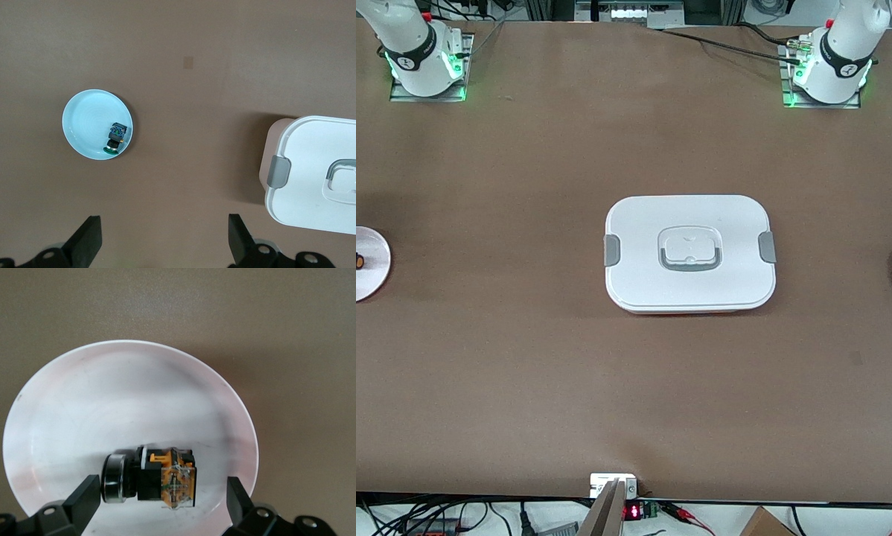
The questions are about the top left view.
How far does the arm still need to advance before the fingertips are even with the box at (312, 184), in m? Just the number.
0.258

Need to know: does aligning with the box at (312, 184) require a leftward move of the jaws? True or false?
false

